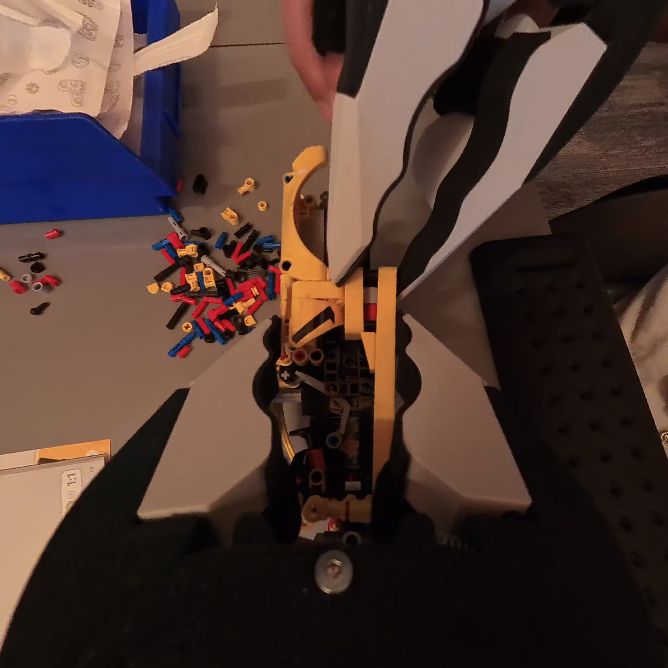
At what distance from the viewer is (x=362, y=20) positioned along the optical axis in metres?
0.083

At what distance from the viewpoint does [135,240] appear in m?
0.281

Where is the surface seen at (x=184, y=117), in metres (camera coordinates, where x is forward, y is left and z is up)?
(0.319, 0.140, 0.203)

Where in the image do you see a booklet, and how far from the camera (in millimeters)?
[20, 503], 220 millimeters

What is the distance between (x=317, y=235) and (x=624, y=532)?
0.893 feet

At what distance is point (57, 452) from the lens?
0.756 ft

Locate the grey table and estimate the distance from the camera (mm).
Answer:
(83, 358), 251 mm

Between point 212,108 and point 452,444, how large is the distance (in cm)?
37.5

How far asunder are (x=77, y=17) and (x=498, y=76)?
0.289 metres

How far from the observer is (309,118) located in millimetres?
322

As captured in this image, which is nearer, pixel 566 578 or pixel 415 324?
pixel 566 578

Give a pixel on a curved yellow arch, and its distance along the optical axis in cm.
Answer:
(289,221), 15.3 cm

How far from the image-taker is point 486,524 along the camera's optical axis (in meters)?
0.058

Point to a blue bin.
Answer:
(62, 162)

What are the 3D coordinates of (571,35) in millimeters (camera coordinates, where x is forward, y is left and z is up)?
(96, -69, 86)

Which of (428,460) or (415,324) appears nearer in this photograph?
(428,460)

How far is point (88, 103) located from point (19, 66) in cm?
4.4

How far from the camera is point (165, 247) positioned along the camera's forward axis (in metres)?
0.275

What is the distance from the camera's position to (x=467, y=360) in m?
0.255

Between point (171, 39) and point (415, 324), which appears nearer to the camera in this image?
point (415, 324)

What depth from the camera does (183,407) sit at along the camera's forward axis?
0.085 m
